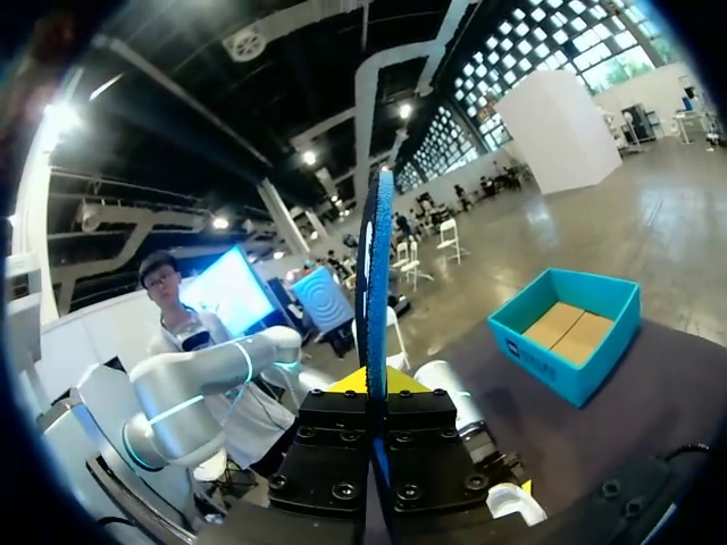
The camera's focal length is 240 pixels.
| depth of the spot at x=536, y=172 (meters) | 4.7 |
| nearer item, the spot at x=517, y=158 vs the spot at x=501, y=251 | spot at x=501, y=251 |
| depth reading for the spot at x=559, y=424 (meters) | 0.3 |
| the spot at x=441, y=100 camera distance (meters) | 5.9 |
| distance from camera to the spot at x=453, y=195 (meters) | 7.3 |
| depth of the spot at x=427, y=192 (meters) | 7.4 |
